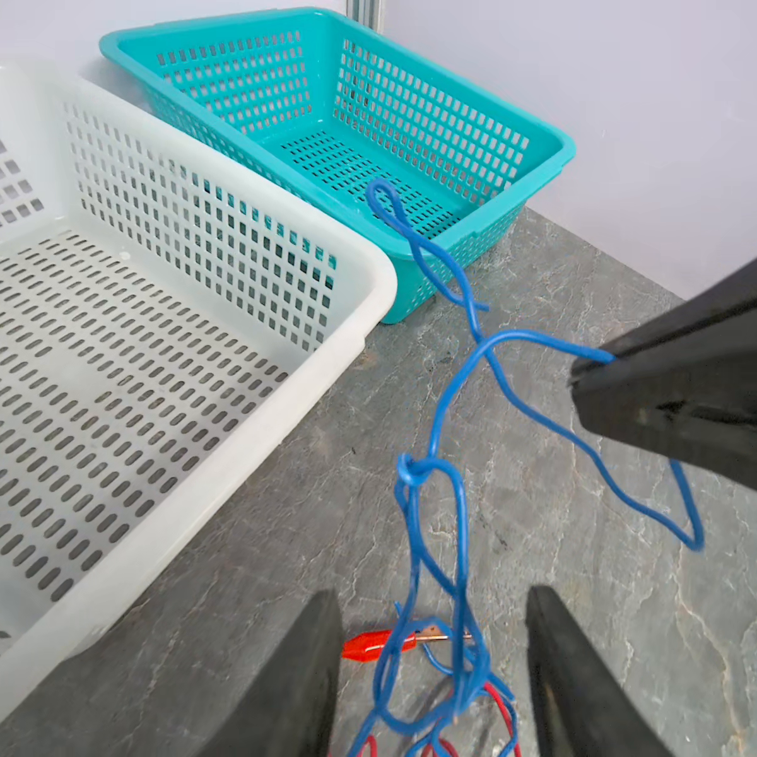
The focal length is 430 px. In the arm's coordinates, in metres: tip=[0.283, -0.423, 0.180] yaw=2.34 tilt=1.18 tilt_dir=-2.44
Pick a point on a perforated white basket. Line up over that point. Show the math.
Perforated white basket: pixel (88, 311)
Going straight down, the gripper lands at: (371, 699)
Error right in the image ≈ -0.223 m
Error up in the image ≈ 0.211 m
Image right, in the arm's axes = (cos(yaw), sin(yaw)) = (cos(2.34), sin(2.34)) = (-0.696, 0.718)
Image up, in the arm's axes = (-sin(yaw), cos(yaw)) = (-0.718, -0.696)
Move = error right × image right + error up × image up = -0.223 × (-0.696, 0.718) + 0.211 × (-0.718, -0.696) = (0.004, -0.307) m
Goal = tip + move = (0.283, -0.423) + (0.004, -0.307) = (0.287, -0.730) m
Distance to move = √(0.004² + (-0.307)²) = 0.307 m
Lined up before the move (within 0.02 m)? 0.307 ≥ 0.02, so no
